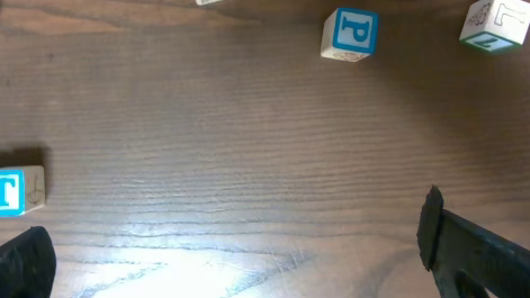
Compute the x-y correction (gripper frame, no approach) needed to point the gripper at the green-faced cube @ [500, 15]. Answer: Right 0.190 m; up 0.031 m
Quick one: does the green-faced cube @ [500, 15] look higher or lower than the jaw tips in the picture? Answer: Higher
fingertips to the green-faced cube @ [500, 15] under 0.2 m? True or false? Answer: False
